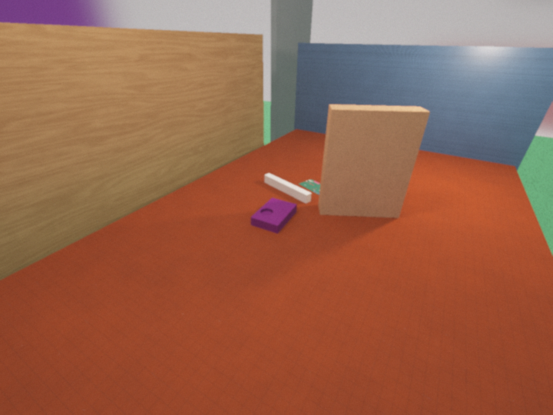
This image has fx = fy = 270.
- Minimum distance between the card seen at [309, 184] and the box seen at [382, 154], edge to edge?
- roughly 5.4 cm
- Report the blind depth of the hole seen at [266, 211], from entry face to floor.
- roughly 0.8 cm
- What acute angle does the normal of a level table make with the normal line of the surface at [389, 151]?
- roughly 90°
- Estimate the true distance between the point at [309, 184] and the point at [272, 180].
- roughly 11.2 cm
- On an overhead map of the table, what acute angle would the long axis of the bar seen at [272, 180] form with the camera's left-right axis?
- roughly 47°
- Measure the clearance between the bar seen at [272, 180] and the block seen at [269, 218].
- roughly 5.1 cm
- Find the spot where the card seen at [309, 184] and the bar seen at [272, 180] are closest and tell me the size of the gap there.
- roughly 4.4 cm
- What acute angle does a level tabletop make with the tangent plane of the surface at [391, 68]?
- roughly 90°
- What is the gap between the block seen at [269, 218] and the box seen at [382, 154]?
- roughly 5.7 cm
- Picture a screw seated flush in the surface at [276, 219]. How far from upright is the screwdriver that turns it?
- roughly 1°
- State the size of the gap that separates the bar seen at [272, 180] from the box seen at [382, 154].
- roughly 2.5 cm
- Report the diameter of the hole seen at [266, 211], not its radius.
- roughly 3.1 cm
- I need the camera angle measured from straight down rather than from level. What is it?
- roughly 59°
